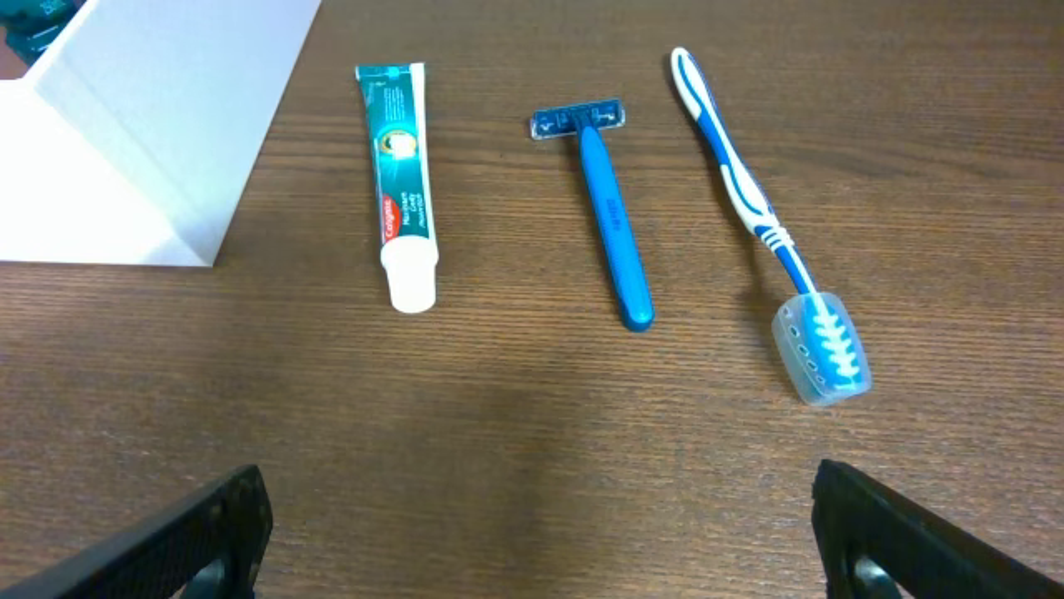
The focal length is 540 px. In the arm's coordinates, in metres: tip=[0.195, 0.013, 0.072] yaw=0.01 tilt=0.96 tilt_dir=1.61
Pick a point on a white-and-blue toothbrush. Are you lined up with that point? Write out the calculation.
White-and-blue toothbrush: pixel (818, 341)
Spot straight below the gripper: (538, 547)
Gap right in the image ≈ 0.091 m
Gap up in the image ≈ 0.058 m
Image right, in the arm's axes = (cos(yaw), sin(yaw)) = (cos(0.01), sin(0.01)) = (1.000, 0.010)
Image up, in the arm's axes = (-sin(yaw), cos(yaw)) = (-0.010, 1.000)
Move = gap right · image right + gap up · image up = 0.091 · (1.000, 0.010) + 0.058 · (-0.010, 1.000) = (0.090, 0.059) m
Target = tip + move = (0.195, 0.013) + (0.090, 0.059) = (0.285, 0.072) m
Distance to move = √(0.090² + 0.059²) = 0.108 m
Lined up (within 0.02 m)? 0.108 ≥ 0.02, so no
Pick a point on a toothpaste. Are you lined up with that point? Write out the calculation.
Toothpaste: pixel (393, 82)
Spot straight below the gripper: (538, 547)
Gap right in the image ≈ -0.071 m
Gap up in the image ≈ 0.205 m
Image right, in the arm's axes = (cos(yaw), sin(yaw)) = (cos(0.01), sin(0.01)) = (1.000, 0.010)
Image up, in the arm's axes = (-sin(yaw), cos(yaw)) = (-0.010, 1.000)
Move = gap right · image right + gap up · image up = -0.071 · (1.000, 0.010) + 0.205 · (-0.010, 1.000) = (-0.073, 0.204) m
Target = tip + move = (0.195, 0.013) + (-0.073, 0.204) = (0.122, 0.217) m
Distance to move = √((-0.073)² + 0.204²) = 0.217 m
Lined up (within 0.02 m)? 0.217 ≥ 0.02, so no
